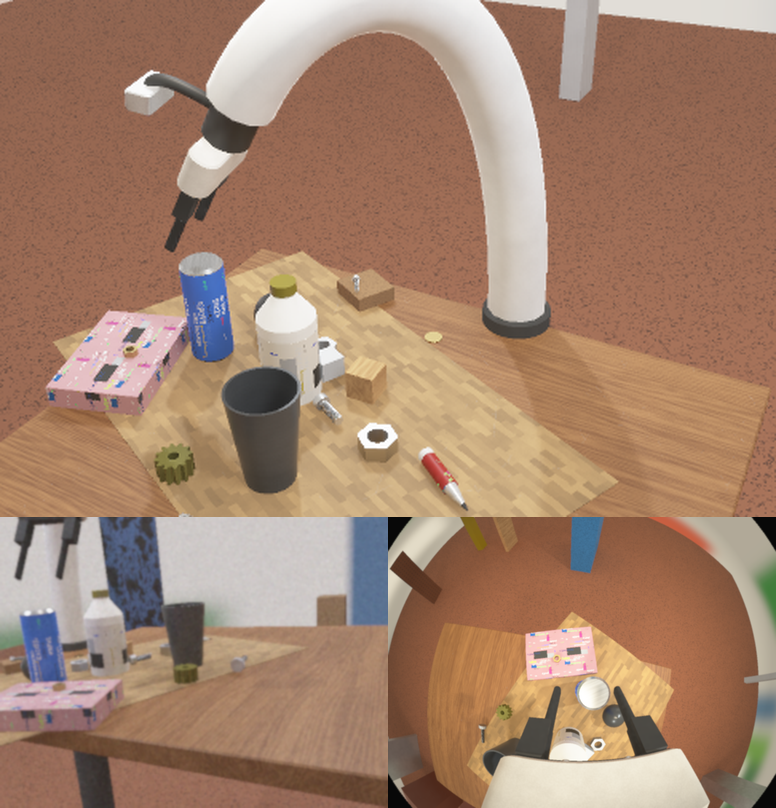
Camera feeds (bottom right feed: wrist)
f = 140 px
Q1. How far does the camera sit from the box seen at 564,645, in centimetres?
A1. 32.3 centimetres

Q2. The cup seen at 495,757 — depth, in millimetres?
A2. 225 millimetres

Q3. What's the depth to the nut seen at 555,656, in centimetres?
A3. 31.0 centimetres

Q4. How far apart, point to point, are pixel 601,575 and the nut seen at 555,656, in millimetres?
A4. 1360 millimetres

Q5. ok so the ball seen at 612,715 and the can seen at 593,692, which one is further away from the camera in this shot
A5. the ball

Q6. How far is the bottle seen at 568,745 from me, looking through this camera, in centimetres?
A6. 21.1 centimetres

